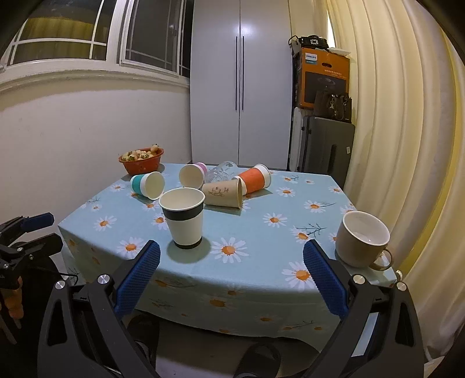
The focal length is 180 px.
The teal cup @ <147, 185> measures 7.1 cm across.
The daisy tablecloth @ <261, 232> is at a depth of 34.5 cm.
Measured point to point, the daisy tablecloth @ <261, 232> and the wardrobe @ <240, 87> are 159.0 cm apart.
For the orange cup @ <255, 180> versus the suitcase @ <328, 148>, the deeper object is the suitcase.
